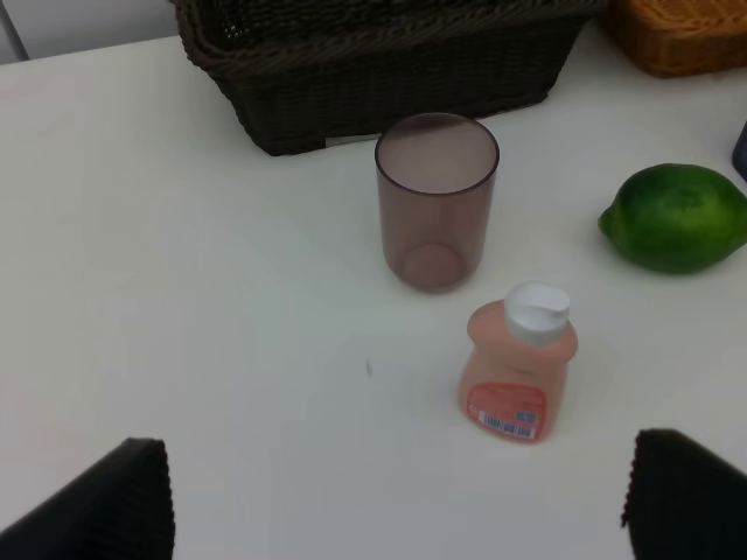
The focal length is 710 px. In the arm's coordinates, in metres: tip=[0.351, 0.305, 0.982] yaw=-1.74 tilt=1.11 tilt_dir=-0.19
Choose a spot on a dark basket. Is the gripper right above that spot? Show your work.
Dark basket: pixel (374, 60)
Going straight down, the gripper lands: below the image
Offset right in the image ≈ 0.002 m
Offset up in the image ≈ 0.364 m
Image right, in the arm's axes = (cos(yaw), sin(yaw)) = (cos(-1.74), sin(-1.74)) = (-0.168, -0.986)
Image up, in the arm's axes = (-sin(yaw), cos(yaw)) = (0.986, -0.168)
Move = offset right × image right + offset up × image up = 0.002 × (-0.168, -0.986) + 0.364 × (0.986, -0.168) = (0.359, -0.063) m
Goal = tip + move = (0.351, 0.305) + (0.359, -0.063) = (0.710, 0.242) m
Distance to move = √(0.359² + (-0.063)²) = 0.364 m
Lined up (within 0.02 m)? 0.364 ≥ 0.02, so no
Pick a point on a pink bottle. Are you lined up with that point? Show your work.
Pink bottle: pixel (516, 368)
Going straight down, the gripper lands: below the image
Offset right in the image ≈ 0.068 m
Offset up in the image ≈ 0.128 m
Image right, in the arm's axes = (cos(yaw), sin(yaw)) = (cos(-1.74), sin(-1.74)) = (-0.168, -0.986)
Image up, in the arm's axes = (-sin(yaw), cos(yaw)) = (0.986, -0.168)
Move = offset right × image right + offset up × image up = 0.068 × (-0.168, -0.986) + 0.128 × (0.986, -0.168) = (0.115, -0.089) m
Goal = tip + move = (0.351, 0.305) + (0.115, -0.089) = (0.466, 0.216) m
Distance to move = √(0.115² + (-0.089)²) = 0.145 m
Lined up (within 0.02 m)? 0.145 ≥ 0.02, so no
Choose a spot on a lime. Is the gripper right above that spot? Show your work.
Lime: pixel (676, 217)
Going straight down, the gripper lands: below the image
Offset right in the image ≈ 0.180 m
Offset up in the image ≈ 0.245 m
Image right, in the arm's axes = (cos(yaw), sin(yaw)) = (cos(-1.74), sin(-1.74)) = (-0.168, -0.986)
Image up, in the arm's axes = (-sin(yaw), cos(yaw)) = (0.986, -0.168)
Move = offset right × image right + offset up × image up = 0.180 × (-0.168, -0.986) + 0.245 × (0.986, -0.168) = (0.211, -0.219) m
Goal = tip + move = (0.351, 0.305) + (0.211, -0.219) = (0.562, 0.086) m
Distance to move = √(0.211² + (-0.219)²) = 0.304 m
Lined up (within 0.02 m)? 0.304 ≥ 0.02, so no
